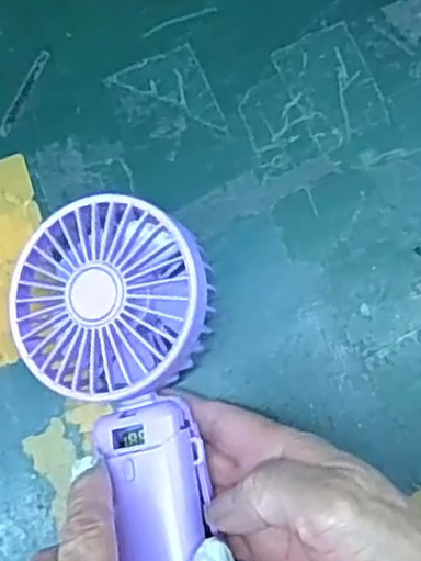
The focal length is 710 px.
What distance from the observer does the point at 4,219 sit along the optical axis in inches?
14.41

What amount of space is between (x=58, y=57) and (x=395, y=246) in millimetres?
202

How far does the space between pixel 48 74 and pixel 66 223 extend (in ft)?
0.350

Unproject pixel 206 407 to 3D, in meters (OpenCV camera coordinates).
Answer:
(-0.001, 0.055, 0.313)

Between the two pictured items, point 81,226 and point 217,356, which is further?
point 217,356

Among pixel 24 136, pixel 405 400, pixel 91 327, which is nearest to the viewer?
pixel 91 327

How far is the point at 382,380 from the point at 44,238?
0.170 meters

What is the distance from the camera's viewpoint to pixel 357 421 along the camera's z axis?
338 millimetres

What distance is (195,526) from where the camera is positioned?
288 mm

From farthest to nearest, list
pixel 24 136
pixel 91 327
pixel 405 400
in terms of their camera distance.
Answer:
1. pixel 24 136
2. pixel 405 400
3. pixel 91 327

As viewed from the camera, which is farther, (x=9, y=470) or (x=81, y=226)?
(x=9, y=470)

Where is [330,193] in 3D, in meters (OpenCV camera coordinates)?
(0.061, -0.044, 0.358)

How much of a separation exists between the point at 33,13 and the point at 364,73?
180 mm

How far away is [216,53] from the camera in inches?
14.74

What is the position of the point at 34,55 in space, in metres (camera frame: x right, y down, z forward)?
(-0.093, -0.119, 0.380)

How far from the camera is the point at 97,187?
366 mm

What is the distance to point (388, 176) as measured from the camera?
35.8 cm

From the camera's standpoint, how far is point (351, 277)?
0.349 meters

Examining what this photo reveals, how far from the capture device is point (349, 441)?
1.106ft

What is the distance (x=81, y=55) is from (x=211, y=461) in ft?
0.719

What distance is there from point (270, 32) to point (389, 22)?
0.065 metres

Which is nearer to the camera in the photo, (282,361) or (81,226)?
(81,226)

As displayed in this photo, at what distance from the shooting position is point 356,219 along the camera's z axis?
0.355 meters
